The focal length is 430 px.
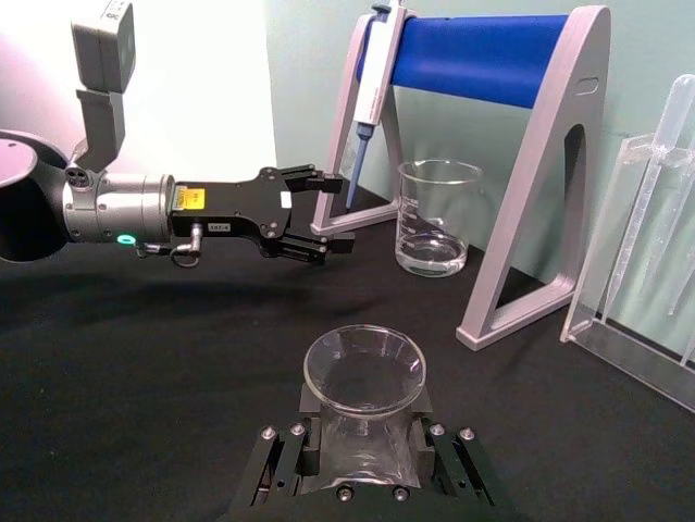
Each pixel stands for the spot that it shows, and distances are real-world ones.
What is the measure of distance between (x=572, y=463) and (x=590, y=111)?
0.260 meters

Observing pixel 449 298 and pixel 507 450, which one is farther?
pixel 449 298

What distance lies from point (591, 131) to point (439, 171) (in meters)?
0.192

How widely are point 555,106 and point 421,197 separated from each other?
167 millimetres

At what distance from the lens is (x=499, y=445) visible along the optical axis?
29.9 centimetres

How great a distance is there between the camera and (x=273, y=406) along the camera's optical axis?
0.327 m

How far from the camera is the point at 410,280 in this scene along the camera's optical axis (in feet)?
1.621

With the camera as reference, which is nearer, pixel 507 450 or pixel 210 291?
pixel 507 450

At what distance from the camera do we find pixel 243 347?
1.268 feet

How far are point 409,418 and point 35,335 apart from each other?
1.339 ft

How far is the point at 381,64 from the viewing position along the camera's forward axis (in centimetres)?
45.2

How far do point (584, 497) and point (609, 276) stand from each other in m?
0.200

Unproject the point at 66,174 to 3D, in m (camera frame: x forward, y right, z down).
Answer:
(0.300, -0.199, -0.061)

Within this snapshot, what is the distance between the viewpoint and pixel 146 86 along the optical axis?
89.1cm

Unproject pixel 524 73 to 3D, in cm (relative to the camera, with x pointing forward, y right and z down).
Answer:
(33.9, 14.1, -14.9)

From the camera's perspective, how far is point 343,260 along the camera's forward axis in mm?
531

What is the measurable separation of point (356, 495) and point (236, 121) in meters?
1.018

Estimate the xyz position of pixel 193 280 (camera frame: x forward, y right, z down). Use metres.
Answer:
(0.488, -0.177, 0.022)

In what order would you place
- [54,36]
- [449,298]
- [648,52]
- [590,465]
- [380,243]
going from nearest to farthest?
1. [590,465]
2. [648,52]
3. [449,298]
4. [380,243]
5. [54,36]

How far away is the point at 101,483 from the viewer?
0.270 m

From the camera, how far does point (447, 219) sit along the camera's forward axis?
0.467 metres

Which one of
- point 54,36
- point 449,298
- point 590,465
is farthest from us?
point 54,36

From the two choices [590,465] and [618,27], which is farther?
[618,27]
